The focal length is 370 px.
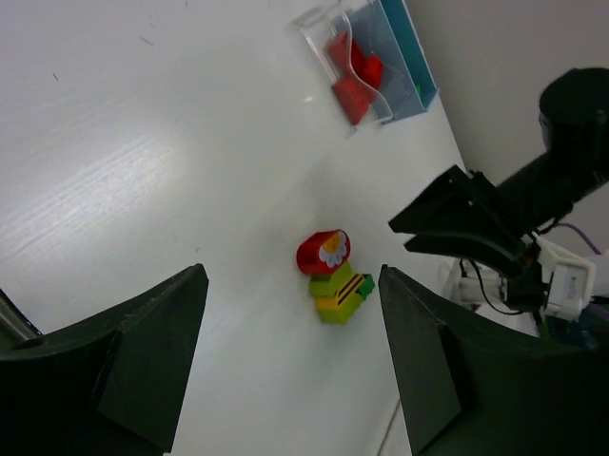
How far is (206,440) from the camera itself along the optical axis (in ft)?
1.035

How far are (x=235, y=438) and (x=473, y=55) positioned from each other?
0.795m

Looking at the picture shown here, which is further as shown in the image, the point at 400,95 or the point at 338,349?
the point at 400,95

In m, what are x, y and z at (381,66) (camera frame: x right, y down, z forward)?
(0.100, -0.222, 0.510)

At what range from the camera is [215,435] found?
32.2cm

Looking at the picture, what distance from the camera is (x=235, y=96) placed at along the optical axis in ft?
1.247

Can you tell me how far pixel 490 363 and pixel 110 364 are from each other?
0.244ft

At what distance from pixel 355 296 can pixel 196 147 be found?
24.3 cm

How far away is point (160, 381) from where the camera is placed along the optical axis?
4.11 inches

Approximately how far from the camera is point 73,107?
0.268 m

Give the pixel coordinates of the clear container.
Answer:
[328,23]

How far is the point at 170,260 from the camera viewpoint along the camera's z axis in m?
0.311

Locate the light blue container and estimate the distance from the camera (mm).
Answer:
(414,62), 574 mm

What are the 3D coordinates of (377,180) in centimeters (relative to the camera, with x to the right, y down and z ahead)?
(10.4, -7.1, 56.2)

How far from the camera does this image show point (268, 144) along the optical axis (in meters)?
0.407

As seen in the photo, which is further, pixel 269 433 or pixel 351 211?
pixel 351 211

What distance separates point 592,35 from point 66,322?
86.9 centimetres

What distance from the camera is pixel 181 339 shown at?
0.401 feet

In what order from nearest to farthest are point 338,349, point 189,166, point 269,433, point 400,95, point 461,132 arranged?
1. point 189,166
2. point 269,433
3. point 338,349
4. point 400,95
5. point 461,132
